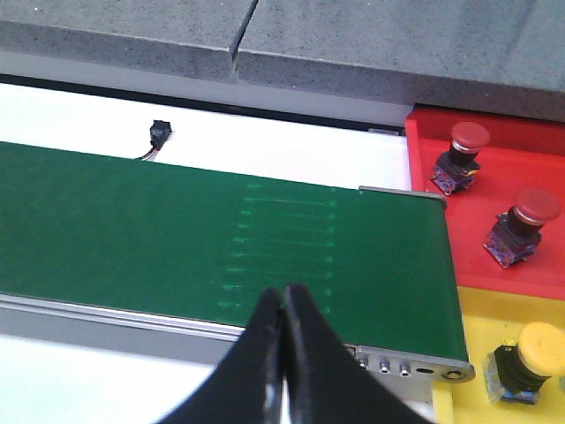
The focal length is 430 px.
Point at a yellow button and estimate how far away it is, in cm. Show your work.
Pixel: (540, 339)
Edge pixels: (541, 322), (541, 374)
Size in pixels = 374 - 322 = 52 px
Physical size ~ 3.5 cm
Depth = focal length * physical size / size in pixels = 430 * 3.5 / 52 = 28.9 cm
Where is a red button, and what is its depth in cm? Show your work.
Pixel: (470, 134)
Edge pixels: (452, 135), (489, 135)
Size in pixels = 489 - 452 = 37 px
Physical size ~ 3.6 cm
Depth = focal length * physical size / size in pixels = 430 * 3.6 / 37 = 41.8 cm
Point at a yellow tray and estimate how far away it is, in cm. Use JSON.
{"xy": [495, 315], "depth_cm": 38.7}
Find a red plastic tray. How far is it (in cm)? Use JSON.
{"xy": [524, 154], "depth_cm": 53.9}
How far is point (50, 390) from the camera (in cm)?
33.4
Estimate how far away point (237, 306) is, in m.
0.310
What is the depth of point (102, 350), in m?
0.355
